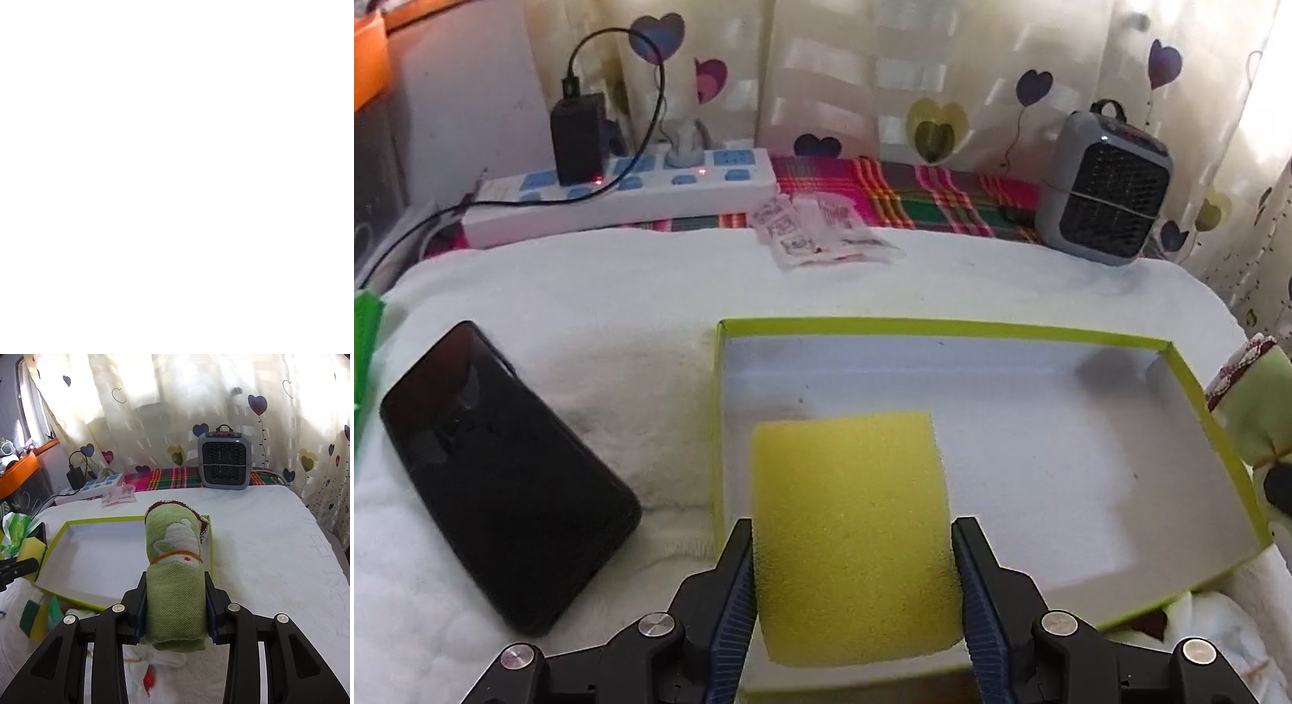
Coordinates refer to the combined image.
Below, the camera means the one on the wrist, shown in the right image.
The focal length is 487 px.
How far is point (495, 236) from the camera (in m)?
0.271
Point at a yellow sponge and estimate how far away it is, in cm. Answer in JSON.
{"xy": [854, 540], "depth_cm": 10.4}
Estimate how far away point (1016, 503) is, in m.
0.209
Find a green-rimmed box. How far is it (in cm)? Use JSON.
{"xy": [1157, 345], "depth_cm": 26.8}
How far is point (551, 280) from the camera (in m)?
0.243
